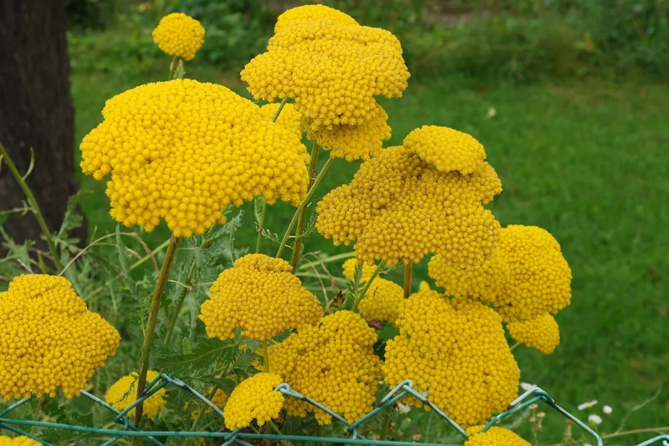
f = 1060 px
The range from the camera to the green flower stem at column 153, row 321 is 546 mm.
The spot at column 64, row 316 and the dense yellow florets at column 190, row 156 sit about 130 mm from each other.
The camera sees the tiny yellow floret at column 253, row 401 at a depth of 521 mm.
